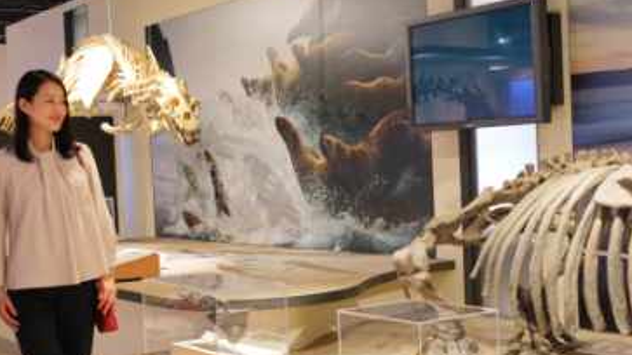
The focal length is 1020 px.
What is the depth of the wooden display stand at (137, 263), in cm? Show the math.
Edges: (113, 270), (160, 265)
True size: about 35.1 cm
Size in the image = sqrt((160 - 113)^2 + (270 - 265)^2) = 47 px
Distance = focal length * true size / size in the image = 1020 * 35.1 / 47 = 761.7 cm
